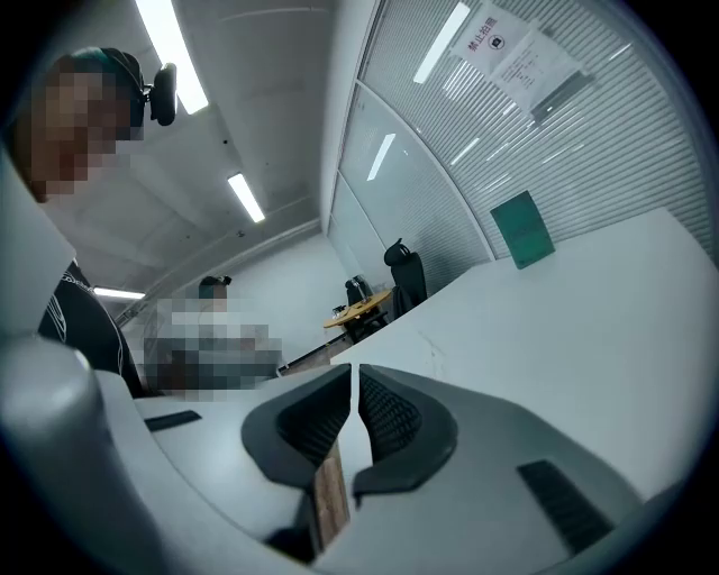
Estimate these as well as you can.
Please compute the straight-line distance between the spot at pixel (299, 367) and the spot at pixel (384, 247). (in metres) Approx. 3.117 m.
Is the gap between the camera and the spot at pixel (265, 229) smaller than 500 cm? Yes.
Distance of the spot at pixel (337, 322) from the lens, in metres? Approx. 1.887 m.
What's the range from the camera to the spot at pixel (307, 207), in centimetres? Approx. 388.5 cm.
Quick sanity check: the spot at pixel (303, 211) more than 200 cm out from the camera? Yes.
